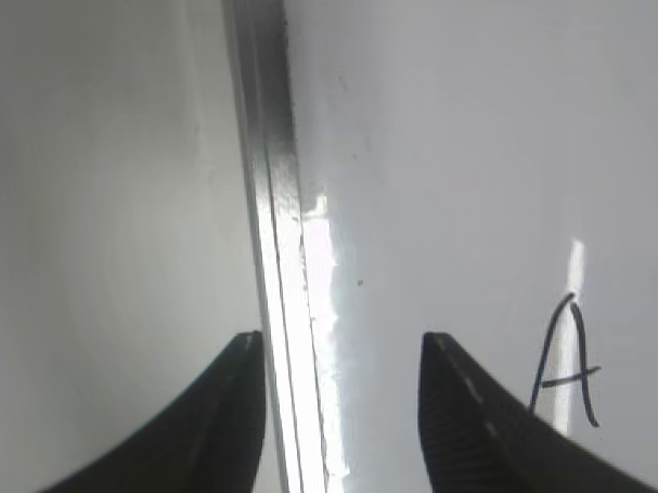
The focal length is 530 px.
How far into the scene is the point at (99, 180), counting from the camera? 18.1 cm
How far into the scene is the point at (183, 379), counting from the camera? 21.4 cm
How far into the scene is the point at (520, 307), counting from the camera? 23.3 cm
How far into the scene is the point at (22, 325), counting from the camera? 19.5 cm
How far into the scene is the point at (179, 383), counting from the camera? 21.4 cm
